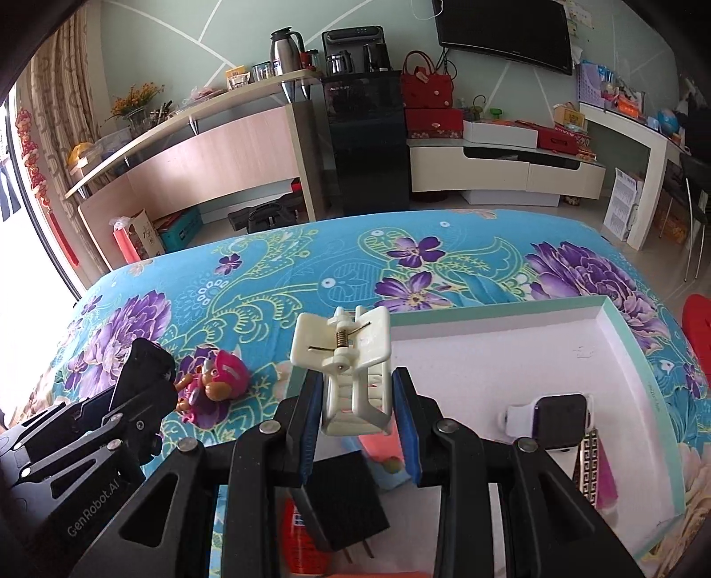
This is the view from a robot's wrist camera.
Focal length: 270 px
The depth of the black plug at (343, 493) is 0.114 m.
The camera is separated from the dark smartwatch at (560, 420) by 0.109 m.
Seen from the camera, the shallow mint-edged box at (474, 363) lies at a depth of 0.196 m.
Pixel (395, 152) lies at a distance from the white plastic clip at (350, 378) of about 1.185 m.
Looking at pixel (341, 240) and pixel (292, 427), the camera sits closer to pixel (292, 427).
